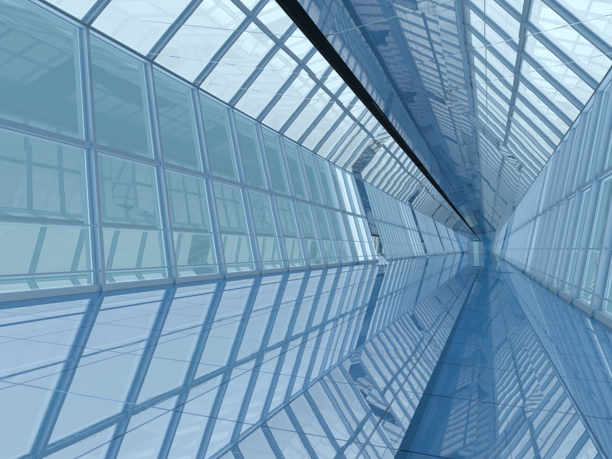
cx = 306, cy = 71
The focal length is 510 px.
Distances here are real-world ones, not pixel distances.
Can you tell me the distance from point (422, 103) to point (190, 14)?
561cm

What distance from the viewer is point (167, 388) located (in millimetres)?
2938

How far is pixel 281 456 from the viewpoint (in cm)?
209

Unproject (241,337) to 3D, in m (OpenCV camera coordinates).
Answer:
(-0.58, 2.39, 4.53)

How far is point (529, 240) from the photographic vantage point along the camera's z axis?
2180cm

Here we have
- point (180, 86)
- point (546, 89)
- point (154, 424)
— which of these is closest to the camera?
point (154, 424)

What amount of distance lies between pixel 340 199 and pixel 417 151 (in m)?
26.2

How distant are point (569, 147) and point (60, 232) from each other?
4251cm

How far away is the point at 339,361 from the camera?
3793mm

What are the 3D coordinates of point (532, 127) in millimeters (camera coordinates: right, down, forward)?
(6543, 1609, 14598)

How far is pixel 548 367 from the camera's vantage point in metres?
3.93

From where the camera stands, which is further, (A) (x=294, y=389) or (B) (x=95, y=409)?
(A) (x=294, y=389)

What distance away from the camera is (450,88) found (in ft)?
33.1

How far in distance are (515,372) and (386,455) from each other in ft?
6.70

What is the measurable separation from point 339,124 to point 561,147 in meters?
8.70

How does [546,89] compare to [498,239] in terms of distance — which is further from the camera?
[498,239]

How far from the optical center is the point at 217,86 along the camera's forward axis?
1227 centimetres

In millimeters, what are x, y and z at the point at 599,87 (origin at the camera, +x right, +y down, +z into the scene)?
(6658, 357, 11469)

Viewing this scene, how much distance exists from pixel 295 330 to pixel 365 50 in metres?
4.06

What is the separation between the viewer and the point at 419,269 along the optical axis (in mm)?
19244

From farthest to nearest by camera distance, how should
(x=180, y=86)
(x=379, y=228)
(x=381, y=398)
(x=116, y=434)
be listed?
1. (x=379, y=228)
2. (x=180, y=86)
3. (x=381, y=398)
4. (x=116, y=434)

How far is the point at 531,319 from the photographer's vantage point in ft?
21.8

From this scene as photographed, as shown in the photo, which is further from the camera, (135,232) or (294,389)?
(135,232)
